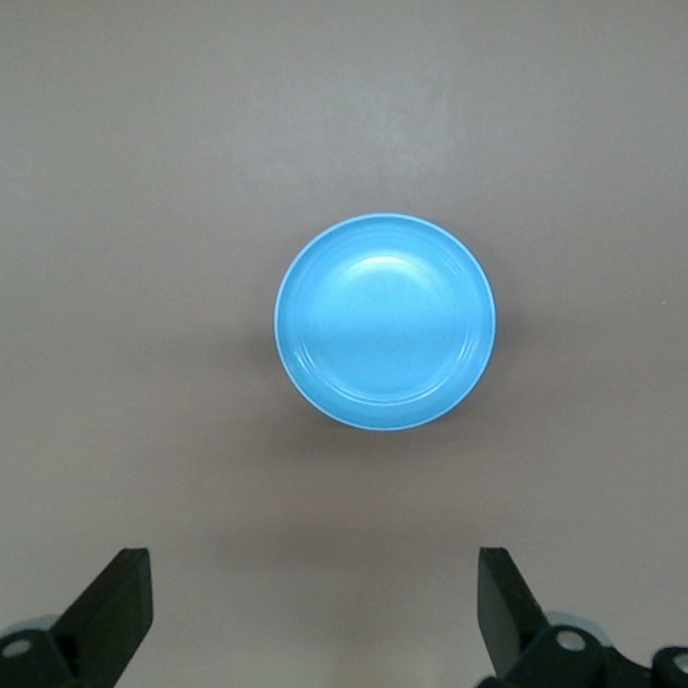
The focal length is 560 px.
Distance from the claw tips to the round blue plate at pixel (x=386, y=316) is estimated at 0.363m.
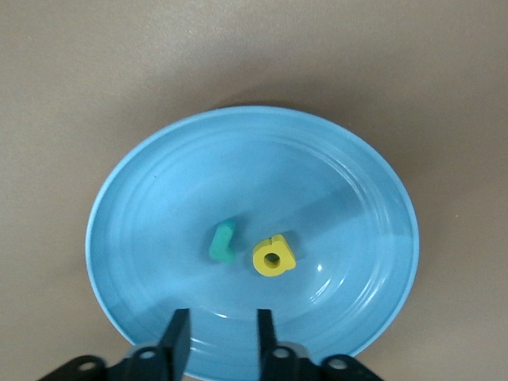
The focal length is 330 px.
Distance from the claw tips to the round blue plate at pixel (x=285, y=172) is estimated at 0.092m.
